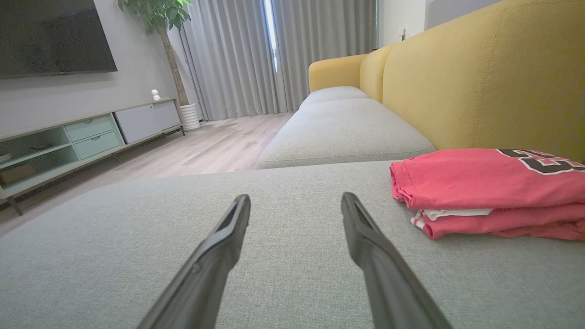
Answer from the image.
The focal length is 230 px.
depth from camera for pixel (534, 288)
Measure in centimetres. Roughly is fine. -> Roughly 18cm.
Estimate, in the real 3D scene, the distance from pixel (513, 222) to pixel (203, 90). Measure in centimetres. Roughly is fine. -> Roughly 429cm.
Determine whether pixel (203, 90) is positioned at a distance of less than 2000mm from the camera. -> Nope.
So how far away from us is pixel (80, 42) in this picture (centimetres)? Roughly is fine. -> Roughly 197cm.
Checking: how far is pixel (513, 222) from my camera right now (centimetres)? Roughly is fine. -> Roughly 22cm.
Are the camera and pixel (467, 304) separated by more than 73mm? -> Yep.
